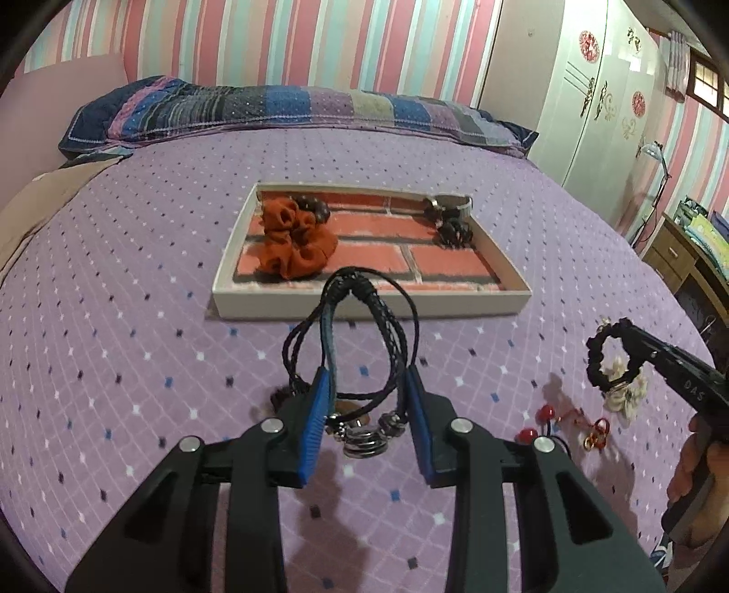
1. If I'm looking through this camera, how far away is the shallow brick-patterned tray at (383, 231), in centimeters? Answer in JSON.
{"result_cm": 37.9}
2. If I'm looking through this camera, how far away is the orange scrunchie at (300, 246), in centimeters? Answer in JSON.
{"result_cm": 29.1}
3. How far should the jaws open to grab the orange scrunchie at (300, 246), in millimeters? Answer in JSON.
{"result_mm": 78}
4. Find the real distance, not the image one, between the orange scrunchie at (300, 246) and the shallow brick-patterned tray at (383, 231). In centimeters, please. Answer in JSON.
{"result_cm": 13.5}
